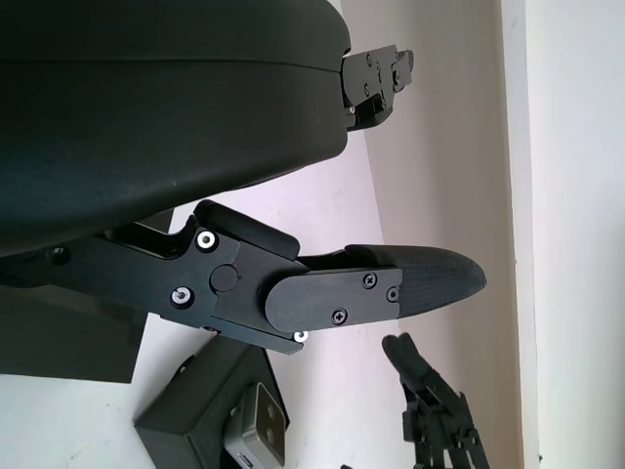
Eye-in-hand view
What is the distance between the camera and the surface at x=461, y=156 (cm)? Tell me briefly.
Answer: 45.5 cm from the camera.
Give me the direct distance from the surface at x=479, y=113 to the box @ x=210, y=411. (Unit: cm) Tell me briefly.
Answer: Approximately 40.7 cm.
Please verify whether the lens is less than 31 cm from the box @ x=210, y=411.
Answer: Yes.
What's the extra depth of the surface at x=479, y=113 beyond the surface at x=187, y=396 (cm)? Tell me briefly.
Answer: By about 24.4 cm.
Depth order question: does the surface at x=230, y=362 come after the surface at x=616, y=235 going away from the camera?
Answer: No.
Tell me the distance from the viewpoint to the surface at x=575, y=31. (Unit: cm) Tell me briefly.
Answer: Looks like 39.4 cm.
